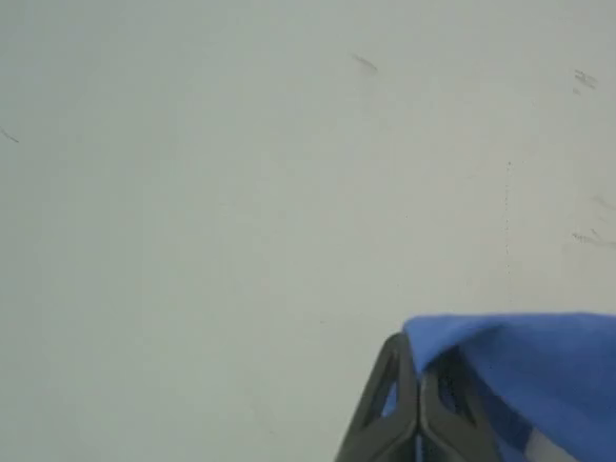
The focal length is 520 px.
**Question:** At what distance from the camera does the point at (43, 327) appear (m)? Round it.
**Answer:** 0.35 m

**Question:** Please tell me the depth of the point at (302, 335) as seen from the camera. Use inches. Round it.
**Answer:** 13 in

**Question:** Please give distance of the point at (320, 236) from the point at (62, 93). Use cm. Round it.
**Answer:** 15 cm

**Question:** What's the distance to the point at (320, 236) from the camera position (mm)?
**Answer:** 312 mm

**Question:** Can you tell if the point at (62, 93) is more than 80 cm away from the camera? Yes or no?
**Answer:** no

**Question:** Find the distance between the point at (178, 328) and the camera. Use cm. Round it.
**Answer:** 34 cm

